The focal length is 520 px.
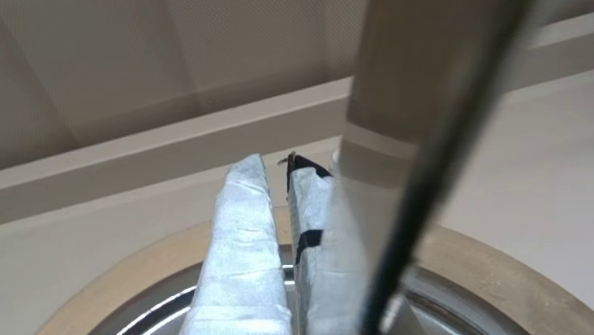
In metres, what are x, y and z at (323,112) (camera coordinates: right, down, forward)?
(0.014, -0.030, 0.299)

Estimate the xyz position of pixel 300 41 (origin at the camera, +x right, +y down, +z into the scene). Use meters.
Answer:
(0.001, -0.071, 0.301)

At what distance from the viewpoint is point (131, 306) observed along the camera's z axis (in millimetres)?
230

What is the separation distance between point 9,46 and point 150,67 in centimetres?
7.0

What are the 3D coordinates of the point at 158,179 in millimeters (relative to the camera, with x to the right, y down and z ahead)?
(-79, 7, 291)

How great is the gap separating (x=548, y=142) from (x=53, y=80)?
265 millimetres

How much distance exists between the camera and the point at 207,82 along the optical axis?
29.9 centimetres

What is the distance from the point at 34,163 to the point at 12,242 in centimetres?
4.6

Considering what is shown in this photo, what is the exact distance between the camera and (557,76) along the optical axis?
328 millimetres

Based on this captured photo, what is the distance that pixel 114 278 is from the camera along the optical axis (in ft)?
0.787

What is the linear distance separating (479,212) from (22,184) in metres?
0.238

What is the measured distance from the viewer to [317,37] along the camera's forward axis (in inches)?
11.95

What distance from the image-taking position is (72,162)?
0.274 meters

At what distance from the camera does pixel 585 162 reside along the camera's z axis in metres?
0.287

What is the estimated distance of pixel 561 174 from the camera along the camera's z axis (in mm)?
283

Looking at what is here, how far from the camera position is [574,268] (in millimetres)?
249

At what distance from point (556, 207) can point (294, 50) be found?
158 mm

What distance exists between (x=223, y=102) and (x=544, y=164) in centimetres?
17.7
